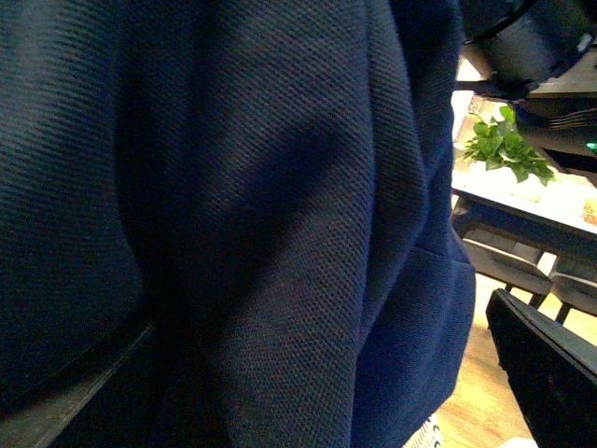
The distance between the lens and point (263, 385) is 0.072 metres.
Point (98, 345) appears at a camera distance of 0.073 metres.
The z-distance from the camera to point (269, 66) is 0.062 metres.
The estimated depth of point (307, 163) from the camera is 0.065 metres.
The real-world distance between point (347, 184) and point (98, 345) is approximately 0.057 metres.
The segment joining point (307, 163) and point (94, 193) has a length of 0.037 metres.
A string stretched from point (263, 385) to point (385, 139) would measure 0.052 metres.
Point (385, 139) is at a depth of 0.069 metres.
